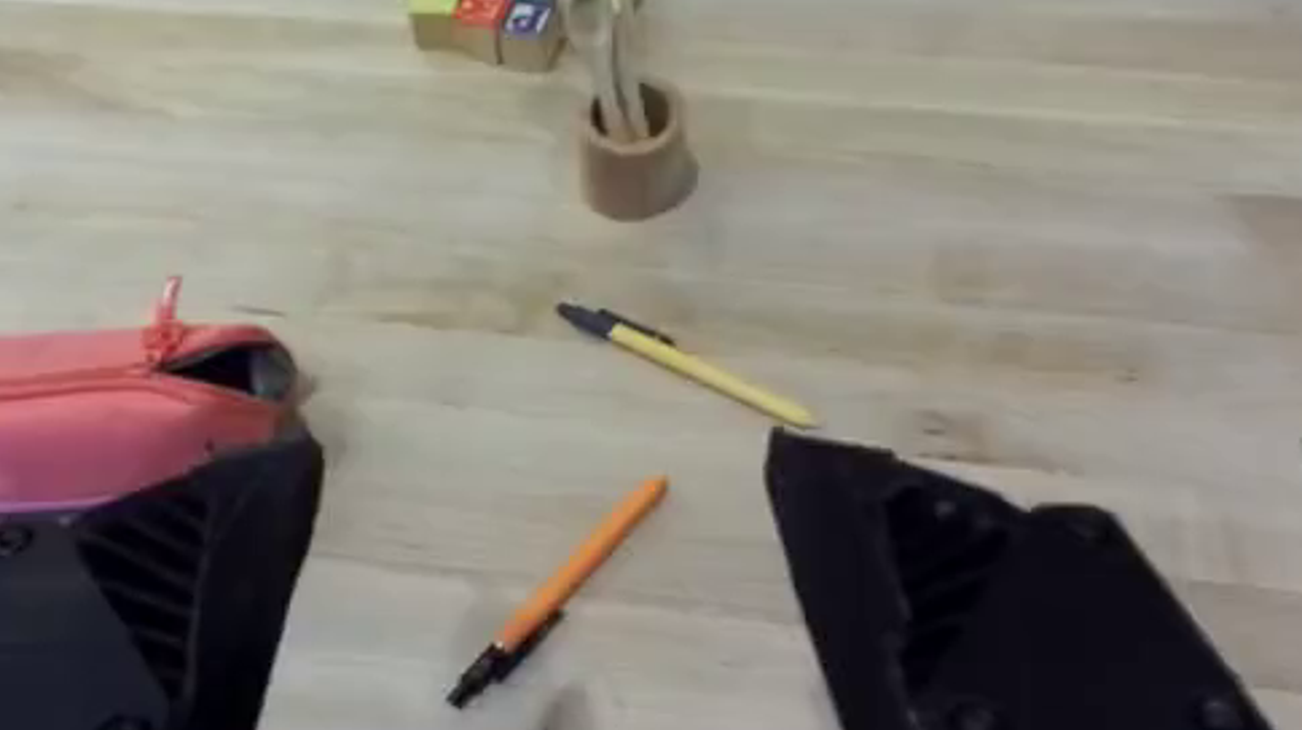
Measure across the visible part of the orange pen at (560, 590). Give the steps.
Real size ≈ 14.2 cm
Edges: (455, 704), (664, 479)
Size in pixels = √((664 − 455)² + (704 − 479)²) = 307 px
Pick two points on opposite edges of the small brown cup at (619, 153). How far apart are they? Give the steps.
Real size ≈ 5.5 cm
Edges: (582, 162), (684, 140)
Size in pixels = √((684 − 582)² + (162 − 140)²) = 104 px
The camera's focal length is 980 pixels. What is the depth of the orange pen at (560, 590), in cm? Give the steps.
Distance from the camera = focal length × real size / size in pixels = 980 × 14.2 / 307 = 45.3 cm
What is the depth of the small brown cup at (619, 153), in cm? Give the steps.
Distance from the camera = focal length × real size / size in pixels = 980 × 5.5 / 104 = 51.8 cm
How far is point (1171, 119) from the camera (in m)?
0.568
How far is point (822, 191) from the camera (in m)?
0.559
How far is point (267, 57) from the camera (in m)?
0.639
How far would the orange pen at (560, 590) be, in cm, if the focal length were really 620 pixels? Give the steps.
Distance from the camera = focal length × real size / size in pixels = 620 × 14.2 / 307 = 28.7 cm
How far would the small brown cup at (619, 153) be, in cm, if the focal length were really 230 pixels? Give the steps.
Distance from the camera = focal length × real size / size in pixels = 230 × 5.5 / 104 = 12.2 cm
